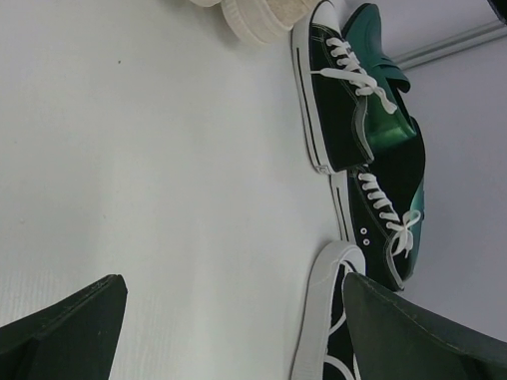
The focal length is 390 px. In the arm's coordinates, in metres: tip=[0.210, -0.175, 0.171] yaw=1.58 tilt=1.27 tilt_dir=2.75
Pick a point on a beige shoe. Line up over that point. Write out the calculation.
Beige shoe: pixel (259, 18)
Going straight down, the gripper lands at: (40, 295)
Gap right in the picture ≈ 0.154 m
Gap up in the picture ≈ 0.271 m
Picture right, in the arm's axes = (cos(yaw), sin(yaw)) = (cos(1.58), sin(1.58)) = (-0.009, 1.000)
Picture up, in the arm's axes = (-sin(yaw), cos(yaw)) = (-1.000, -0.009)
Move = gap right × picture right + gap up × picture up = 0.154 × (-0.009, 1.000) + 0.271 × (-1.000, -0.009) = (-0.272, 0.152) m
Goal = tip + move = (0.210, -0.175) + (-0.272, 0.152) = (-0.062, -0.023) m
Length of the move = √((-0.272)² + 0.152²) = 0.312 m
Lined up before the move (within 0.02 m)? 0.312 ≥ 0.02, so no
